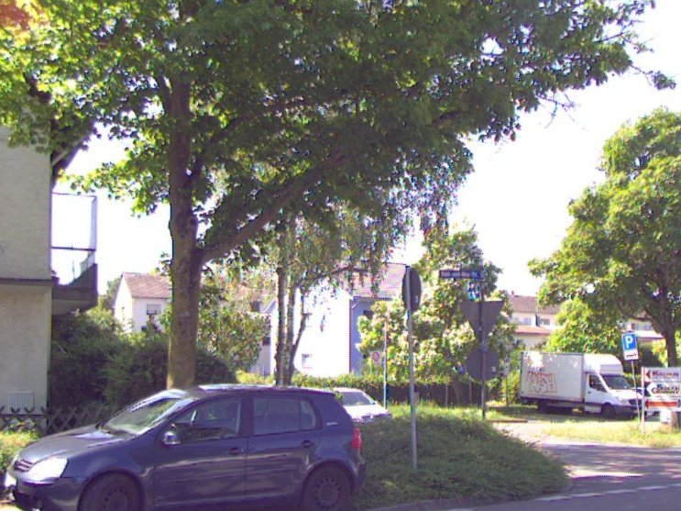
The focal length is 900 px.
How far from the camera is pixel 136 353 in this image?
640 inches

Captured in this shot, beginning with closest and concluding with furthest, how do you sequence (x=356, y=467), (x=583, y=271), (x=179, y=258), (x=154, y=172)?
1. (x=356, y=467)
2. (x=179, y=258)
3. (x=154, y=172)
4. (x=583, y=271)

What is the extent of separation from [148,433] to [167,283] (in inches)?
157

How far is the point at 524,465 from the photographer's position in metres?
13.0

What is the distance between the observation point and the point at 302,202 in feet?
48.3

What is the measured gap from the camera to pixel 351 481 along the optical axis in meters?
10.5

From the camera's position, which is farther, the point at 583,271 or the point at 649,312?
the point at 649,312

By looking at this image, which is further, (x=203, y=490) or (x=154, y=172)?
(x=154, y=172)

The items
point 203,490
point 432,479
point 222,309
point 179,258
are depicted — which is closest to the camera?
point 203,490

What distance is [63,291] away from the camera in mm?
19395

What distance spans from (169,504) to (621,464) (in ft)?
32.0

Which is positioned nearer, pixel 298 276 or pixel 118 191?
pixel 118 191

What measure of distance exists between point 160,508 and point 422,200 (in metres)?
13.9

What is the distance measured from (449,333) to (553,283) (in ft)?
51.2

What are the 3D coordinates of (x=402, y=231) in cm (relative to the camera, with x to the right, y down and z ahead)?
(158, -54, 2324)

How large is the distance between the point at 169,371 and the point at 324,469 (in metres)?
3.44

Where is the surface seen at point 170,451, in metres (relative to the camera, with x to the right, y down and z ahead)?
(-1.80, 2.00, 9.38)

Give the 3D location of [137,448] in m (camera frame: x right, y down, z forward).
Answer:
(-2.13, 1.93, 9.22)

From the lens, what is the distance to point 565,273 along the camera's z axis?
90.8 ft

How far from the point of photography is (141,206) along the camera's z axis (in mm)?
16163

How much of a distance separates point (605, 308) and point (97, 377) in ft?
62.0

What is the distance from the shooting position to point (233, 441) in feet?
31.9

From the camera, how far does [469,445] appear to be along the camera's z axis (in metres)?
12.9
